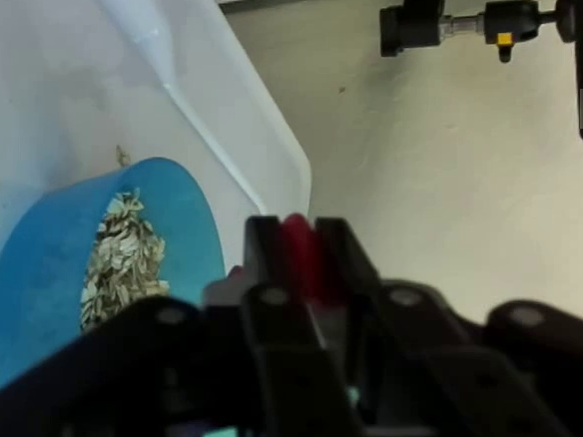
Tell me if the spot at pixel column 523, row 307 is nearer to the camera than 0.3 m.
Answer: Yes.
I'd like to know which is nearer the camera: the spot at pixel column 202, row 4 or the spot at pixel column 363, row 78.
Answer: spot at pixel column 202, row 4
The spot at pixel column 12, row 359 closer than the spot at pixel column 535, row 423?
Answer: No.
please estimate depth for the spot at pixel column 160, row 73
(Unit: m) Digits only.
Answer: 0.374
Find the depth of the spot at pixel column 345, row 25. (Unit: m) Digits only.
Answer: 0.763
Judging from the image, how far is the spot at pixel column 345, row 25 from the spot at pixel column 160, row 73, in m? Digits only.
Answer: 0.425
